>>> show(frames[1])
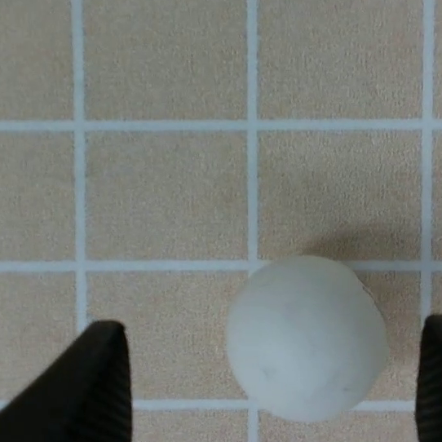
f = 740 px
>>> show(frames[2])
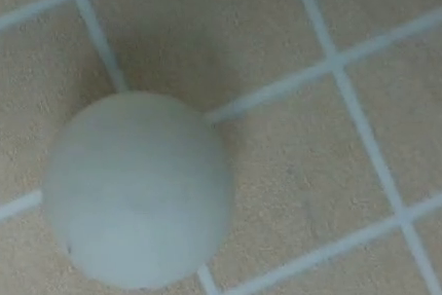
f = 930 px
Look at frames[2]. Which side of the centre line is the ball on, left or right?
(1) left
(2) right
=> 1
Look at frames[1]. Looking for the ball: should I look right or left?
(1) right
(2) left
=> 1
